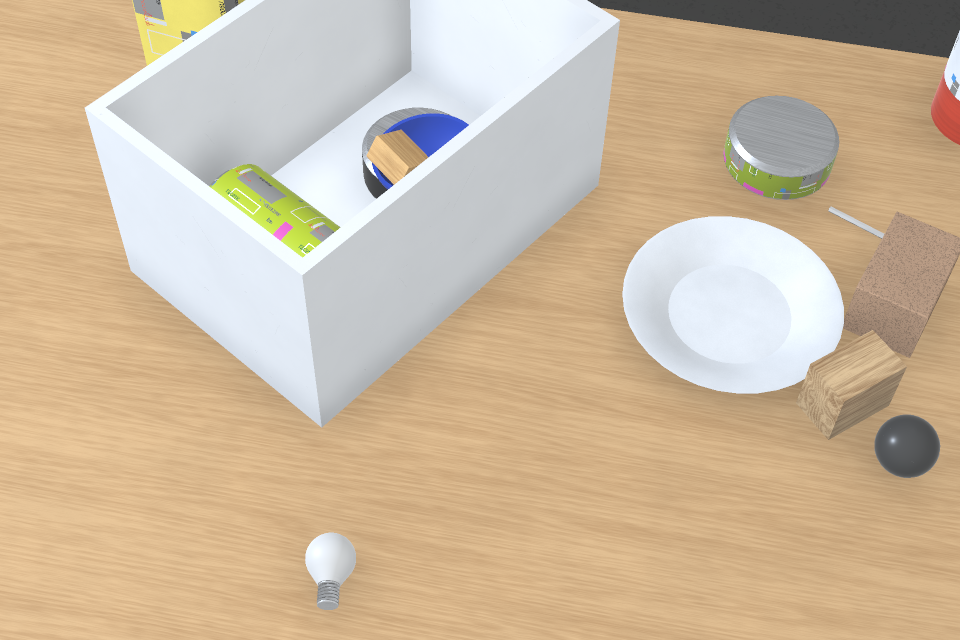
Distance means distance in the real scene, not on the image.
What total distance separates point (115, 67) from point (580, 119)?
1.343ft

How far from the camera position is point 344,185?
1.110 meters

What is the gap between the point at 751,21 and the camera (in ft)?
7.959

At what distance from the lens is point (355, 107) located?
3.779 feet

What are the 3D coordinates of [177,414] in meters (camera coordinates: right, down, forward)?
(-0.208, 0.065, 0.989)

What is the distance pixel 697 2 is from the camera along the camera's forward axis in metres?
2.451

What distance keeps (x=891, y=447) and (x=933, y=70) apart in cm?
40.3

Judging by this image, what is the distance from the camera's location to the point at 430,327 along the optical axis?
1.029m

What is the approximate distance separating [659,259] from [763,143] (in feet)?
0.428

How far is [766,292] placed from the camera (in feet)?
3.466

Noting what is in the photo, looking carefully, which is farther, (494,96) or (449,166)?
(494,96)

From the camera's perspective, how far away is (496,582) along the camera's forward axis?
920 millimetres

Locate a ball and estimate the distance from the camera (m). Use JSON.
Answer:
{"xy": [907, 446], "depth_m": 0.941}

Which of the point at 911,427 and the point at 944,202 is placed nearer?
the point at 911,427

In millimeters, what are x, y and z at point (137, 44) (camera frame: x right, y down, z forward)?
(-286, -230, 1201)

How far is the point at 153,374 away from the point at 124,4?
0.386 metres

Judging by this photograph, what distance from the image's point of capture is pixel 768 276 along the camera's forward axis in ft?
3.492

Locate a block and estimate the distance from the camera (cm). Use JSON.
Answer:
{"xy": [395, 155], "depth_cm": 102.7}

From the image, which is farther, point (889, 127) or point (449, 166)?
point (889, 127)
